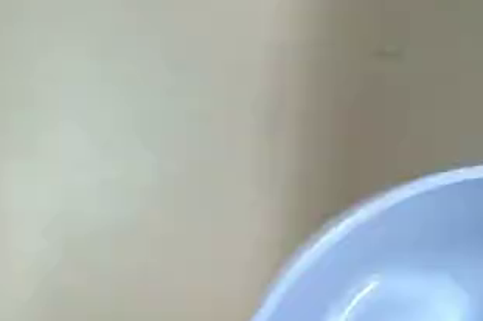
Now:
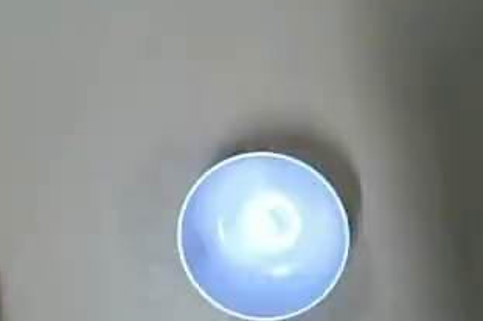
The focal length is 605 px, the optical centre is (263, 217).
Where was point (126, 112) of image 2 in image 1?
out of view
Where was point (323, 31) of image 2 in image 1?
out of view
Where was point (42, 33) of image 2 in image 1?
out of view
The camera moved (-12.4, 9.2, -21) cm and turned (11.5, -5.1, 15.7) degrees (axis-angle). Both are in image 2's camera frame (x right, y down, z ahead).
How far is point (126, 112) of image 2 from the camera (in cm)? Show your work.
Same point in image 1: out of view, so can't triangulate
Depth by eye ≈ 52.1 cm
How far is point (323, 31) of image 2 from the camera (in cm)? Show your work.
Same point in image 1: out of view, so can't triangulate
Depth by eye ≈ 49.4 cm
